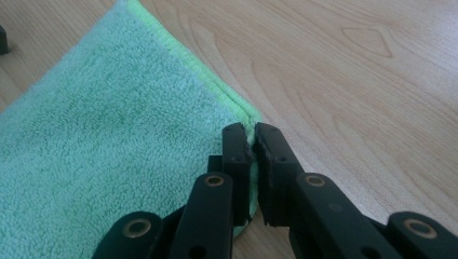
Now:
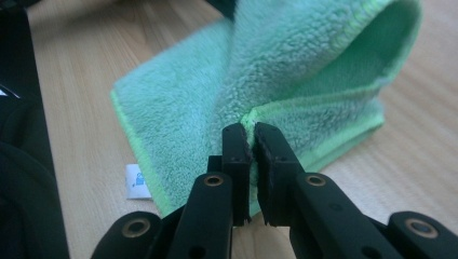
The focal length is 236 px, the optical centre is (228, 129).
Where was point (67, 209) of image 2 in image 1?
out of view
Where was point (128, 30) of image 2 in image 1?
out of view
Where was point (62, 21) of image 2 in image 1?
out of view
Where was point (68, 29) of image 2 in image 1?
out of view
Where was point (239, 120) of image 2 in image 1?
moved
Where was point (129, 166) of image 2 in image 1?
out of view
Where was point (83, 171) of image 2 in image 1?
out of view
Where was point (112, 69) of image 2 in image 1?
out of view
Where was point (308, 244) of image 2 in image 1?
on the gripper
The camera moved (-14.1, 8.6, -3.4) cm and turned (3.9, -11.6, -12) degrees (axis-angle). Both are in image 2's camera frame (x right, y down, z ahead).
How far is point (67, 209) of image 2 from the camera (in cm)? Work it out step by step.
In image 1: out of view, so can't triangulate
Depth by eye ≈ 14.7 cm
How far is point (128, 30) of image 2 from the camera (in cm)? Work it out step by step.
In image 1: out of view, so can't triangulate
Depth by eye ≈ 21.9 cm
